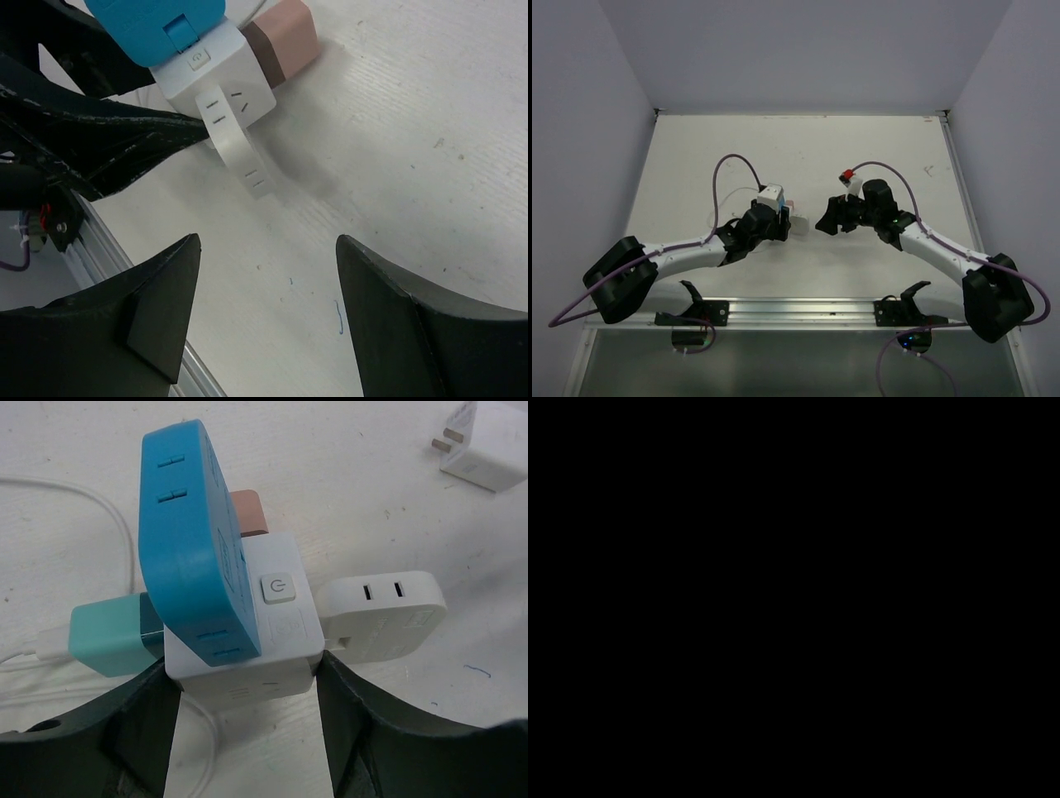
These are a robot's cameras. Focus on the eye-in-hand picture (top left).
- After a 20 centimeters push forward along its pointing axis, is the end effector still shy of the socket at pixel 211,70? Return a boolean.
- False
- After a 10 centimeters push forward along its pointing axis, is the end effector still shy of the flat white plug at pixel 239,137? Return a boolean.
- False
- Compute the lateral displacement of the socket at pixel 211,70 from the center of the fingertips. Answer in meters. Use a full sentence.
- The left/right displacement of the socket at pixel 211,70 relative to the tool tip is 0.033 meters left.
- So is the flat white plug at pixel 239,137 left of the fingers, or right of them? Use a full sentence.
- The flat white plug at pixel 239,137 lies to the gripper's left.
